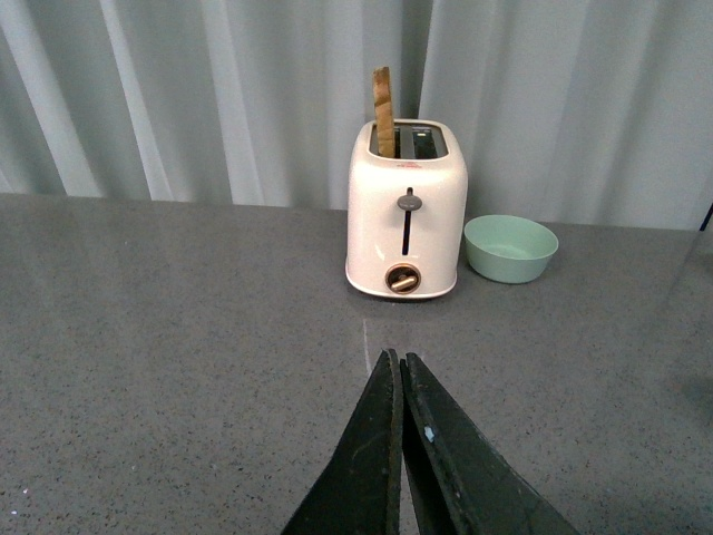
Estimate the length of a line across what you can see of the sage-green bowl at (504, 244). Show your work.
Physical size ≈ 11.4 cm
Opposite edges: (467, 249), (556, 249)
Size in the image = 556 - 467 = 89 px
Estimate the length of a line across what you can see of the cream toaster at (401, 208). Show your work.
Physical size ≈ 12.3 cm
Opposite edges: (348, 207), (463, 211)
Size in the image = sqrt((463 - 348)^2 + (211 - 207)^2) = 115 px
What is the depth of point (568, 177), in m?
0.689
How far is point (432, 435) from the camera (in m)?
0.072
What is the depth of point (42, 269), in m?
0.594
